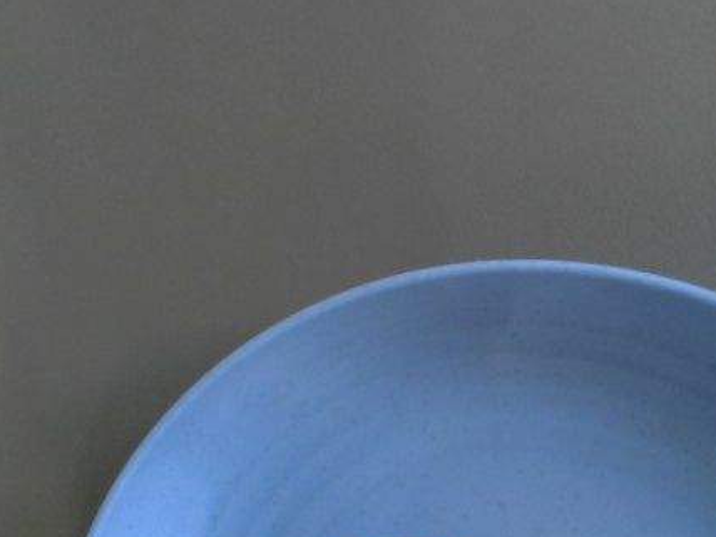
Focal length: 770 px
By my estimate, the surface at (323,531) is 20.1 cm from the camera.
The surface at (497,536) lies at roughly 19.3 cm from the camera.
Seen from the camera, the surface at (350,420) lies at a depth of 19.5 cm.
The surface at (601,387) sits 18.7 cm from the camera.
The scene depth at the surface at (196,22) is 21.9 cm.
Between the surface at (323,531) and the surface at (62,223), the distance is 11.5 cm.
